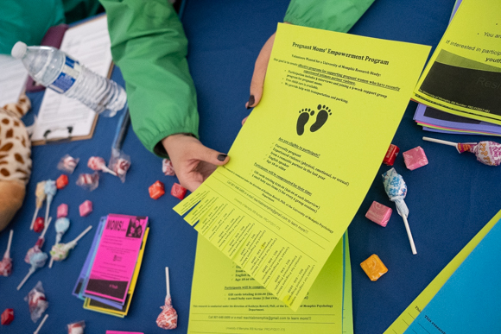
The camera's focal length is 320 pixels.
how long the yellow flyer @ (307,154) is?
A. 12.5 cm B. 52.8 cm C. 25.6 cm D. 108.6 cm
C. 25.6 cm
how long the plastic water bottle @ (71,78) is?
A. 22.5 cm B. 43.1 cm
A. 22.5 cm
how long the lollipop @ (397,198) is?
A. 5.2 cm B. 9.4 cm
B. 9.4 cm
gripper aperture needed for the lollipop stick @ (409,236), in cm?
0.5 cm.
